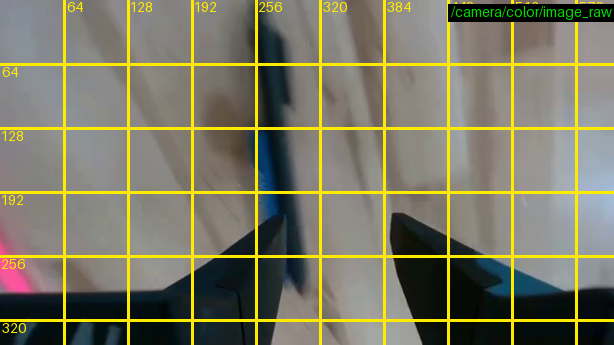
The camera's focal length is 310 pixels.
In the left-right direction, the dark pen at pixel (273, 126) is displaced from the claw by 2.8 cm left.
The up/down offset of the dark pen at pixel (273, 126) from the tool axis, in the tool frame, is 2.7 cm up.
